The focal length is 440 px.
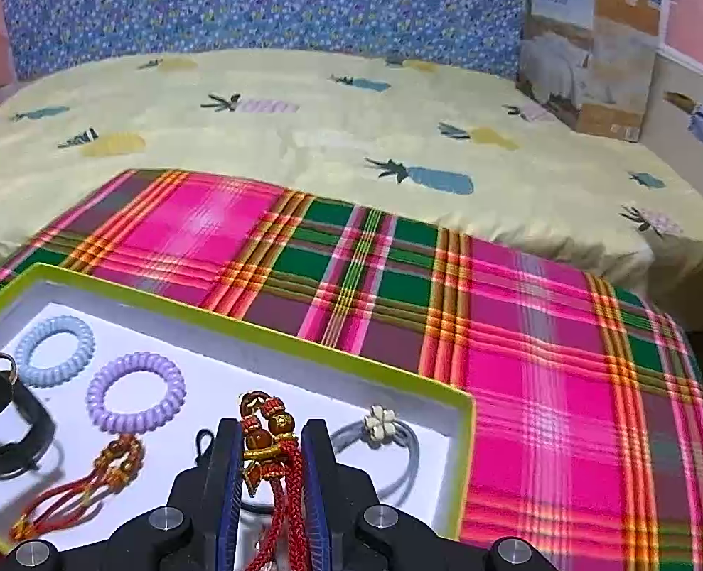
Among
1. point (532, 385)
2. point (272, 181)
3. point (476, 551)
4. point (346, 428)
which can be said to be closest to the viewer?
point (476, 551)

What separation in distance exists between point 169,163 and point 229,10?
0.854m

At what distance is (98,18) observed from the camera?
1.013 metres

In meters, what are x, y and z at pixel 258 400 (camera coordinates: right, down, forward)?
(-0.028, 0.036, 0.130)

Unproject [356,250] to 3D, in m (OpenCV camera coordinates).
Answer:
(0.004, -0.027, 0.338)

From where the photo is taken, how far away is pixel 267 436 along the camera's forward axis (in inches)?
4.73

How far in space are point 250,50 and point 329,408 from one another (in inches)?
49.94

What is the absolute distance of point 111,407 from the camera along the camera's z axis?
19.6 centimetres

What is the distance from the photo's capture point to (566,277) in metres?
0.353

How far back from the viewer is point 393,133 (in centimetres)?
79.2

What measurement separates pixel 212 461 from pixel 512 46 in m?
1.649

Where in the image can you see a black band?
(15,437)

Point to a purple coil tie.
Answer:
(136, 393)

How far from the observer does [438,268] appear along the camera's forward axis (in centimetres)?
33.4

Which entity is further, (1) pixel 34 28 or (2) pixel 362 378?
(1) pixel 34 28

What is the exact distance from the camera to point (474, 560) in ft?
0.229

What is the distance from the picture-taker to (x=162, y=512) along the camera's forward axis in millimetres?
70

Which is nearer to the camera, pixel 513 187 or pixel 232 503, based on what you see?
pixel 232 503

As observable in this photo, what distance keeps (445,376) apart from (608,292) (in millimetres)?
204

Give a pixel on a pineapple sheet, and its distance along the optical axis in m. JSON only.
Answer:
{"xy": [271, 118], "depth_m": 0.789}

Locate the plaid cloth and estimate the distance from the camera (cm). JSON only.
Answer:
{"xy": [541, 359], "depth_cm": 27.5}

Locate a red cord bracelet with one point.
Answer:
(79,487)
